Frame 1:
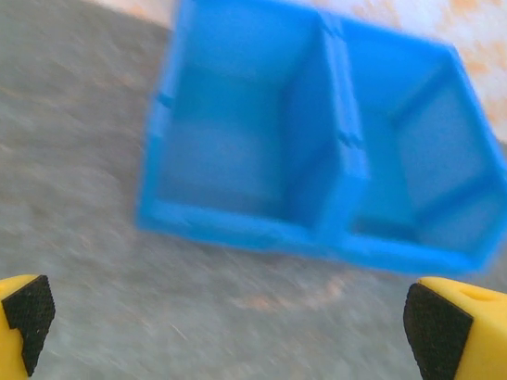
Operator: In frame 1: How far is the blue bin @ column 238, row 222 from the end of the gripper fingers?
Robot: Looks like 191 mm.
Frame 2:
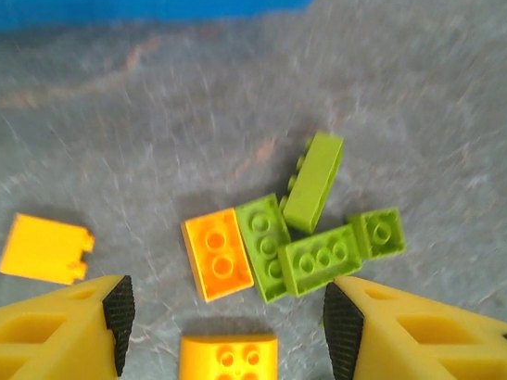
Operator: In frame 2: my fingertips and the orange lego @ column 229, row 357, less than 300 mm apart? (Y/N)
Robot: Y
